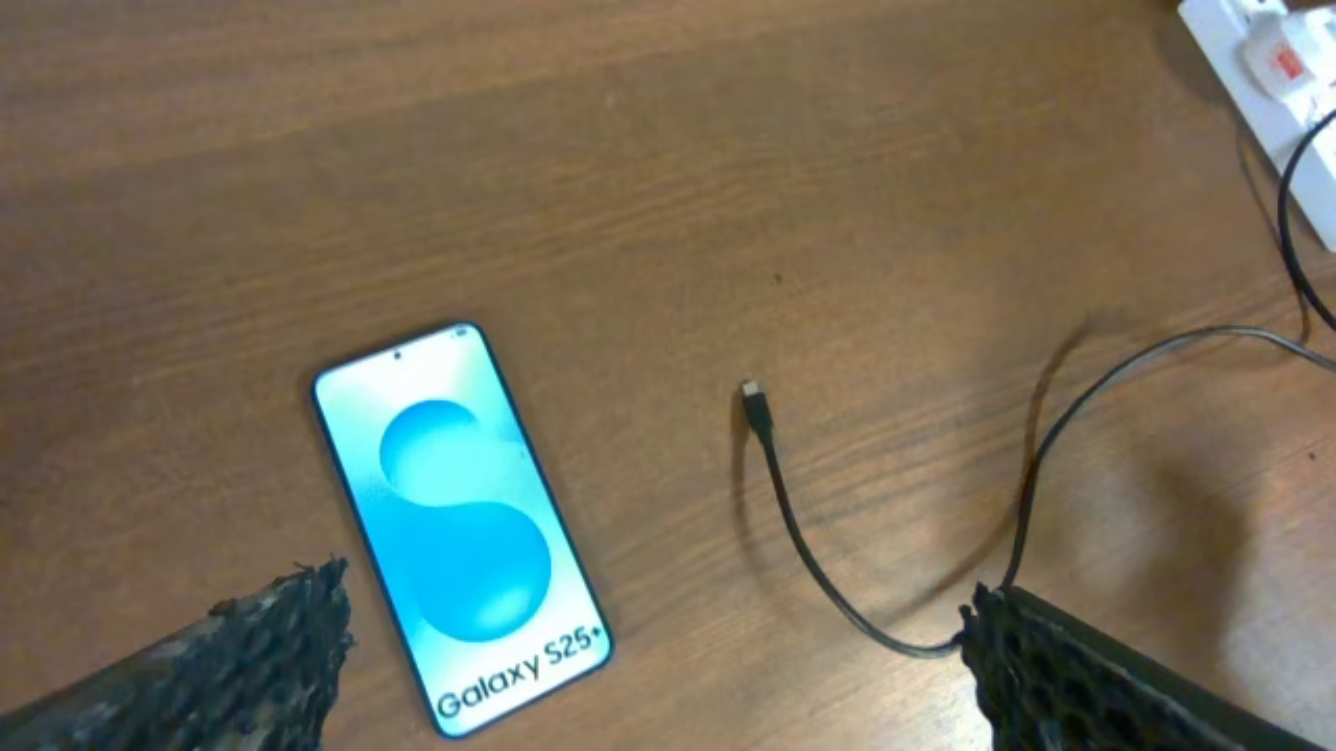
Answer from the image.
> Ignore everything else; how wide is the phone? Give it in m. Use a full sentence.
The span of the phone from edge to edge is 0.074 m.
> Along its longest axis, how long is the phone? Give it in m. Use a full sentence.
The maximum extent of the phone is roughly 0.157 m.
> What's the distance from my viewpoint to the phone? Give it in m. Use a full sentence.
The photo places the phone at a depth of 0.275 m.
